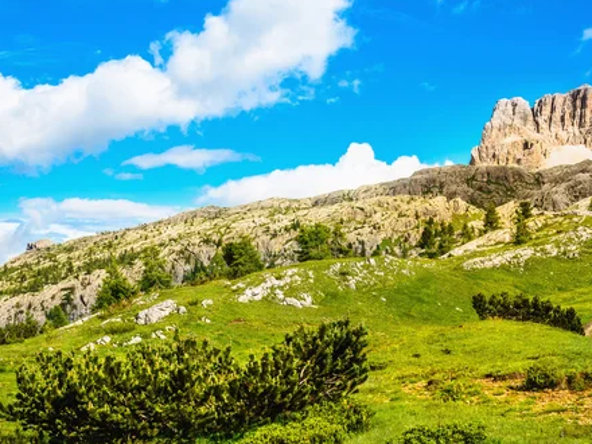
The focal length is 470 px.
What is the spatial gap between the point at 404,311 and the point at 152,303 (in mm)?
35126

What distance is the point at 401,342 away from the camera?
5029 cm

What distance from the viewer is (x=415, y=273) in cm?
7755

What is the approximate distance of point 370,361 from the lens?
43681 mm

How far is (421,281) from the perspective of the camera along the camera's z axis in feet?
248

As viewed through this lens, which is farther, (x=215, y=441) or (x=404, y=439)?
(x=215, y=441)

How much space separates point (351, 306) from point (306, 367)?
41.8m

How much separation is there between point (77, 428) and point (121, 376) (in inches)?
128

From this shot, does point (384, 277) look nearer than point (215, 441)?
No

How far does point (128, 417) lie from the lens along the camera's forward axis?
22612 mm

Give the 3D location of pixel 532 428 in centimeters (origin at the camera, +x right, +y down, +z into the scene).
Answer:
(1070, 940, 2027)

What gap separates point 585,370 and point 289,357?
1919cm

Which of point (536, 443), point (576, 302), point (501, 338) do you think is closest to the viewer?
point (536, 443)

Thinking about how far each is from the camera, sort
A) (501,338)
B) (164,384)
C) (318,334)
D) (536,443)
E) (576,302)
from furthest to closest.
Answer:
(576,302) → (501,338) → (318,334) → (164,384) → (536,443)

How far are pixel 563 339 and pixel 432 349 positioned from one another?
11471 mm

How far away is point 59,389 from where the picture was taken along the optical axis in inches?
904

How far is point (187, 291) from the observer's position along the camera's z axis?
71965 millimetres

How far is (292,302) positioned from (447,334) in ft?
84.6

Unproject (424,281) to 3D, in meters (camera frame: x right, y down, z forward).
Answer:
(21.15, 9.96, 75.77)

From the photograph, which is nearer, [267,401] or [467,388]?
[267,401]

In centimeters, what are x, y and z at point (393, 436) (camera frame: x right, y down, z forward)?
(461, 1017, 2165)

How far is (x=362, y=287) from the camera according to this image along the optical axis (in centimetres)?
7268

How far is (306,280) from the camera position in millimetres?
72980
